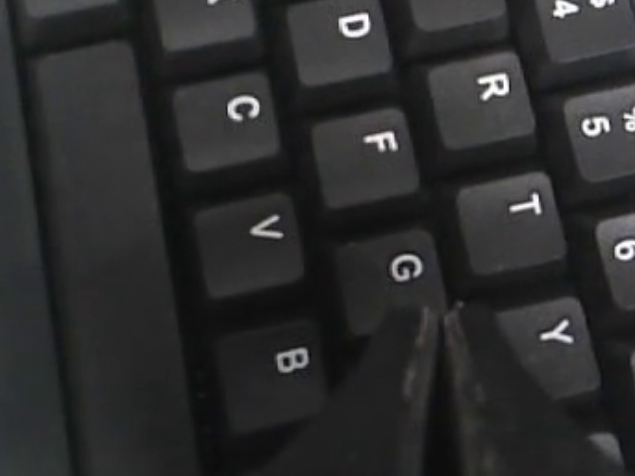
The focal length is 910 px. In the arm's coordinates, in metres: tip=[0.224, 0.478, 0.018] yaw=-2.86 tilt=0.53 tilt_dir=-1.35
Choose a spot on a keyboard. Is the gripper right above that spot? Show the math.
Keyboard: at (295, 49)
Going straight down, the gripper lands at: (437, 415)
Offset right in the image ≈ -0.022 m
Offset up in the image ≈ 0.052 m
Image right, in the arm's axes = (cos(yaw), sin(yaw)) = (cos(-2.86), sin(-2.86)) = (-0.961, -0.278)
Image up, in the arm's axes = (-sin(yaw), cos(yaw)) = (0.278, -0.961)
Move = offset right * image right + offset up * image up = -0.022 * (-0.961, -0.278) + 0.052 * (0.278, -0.961) = (0.036, -0.044) m
Goal = tip + move = (0.224, 0.478) + (0.036, -0.044) = (0.260, 0.434) m
Length of the move = sqrt(0.036^2 + (-0.044)^2) = 0.057 m
Lined up (within 0.02 m)? 0.057 >= 0.02, so no
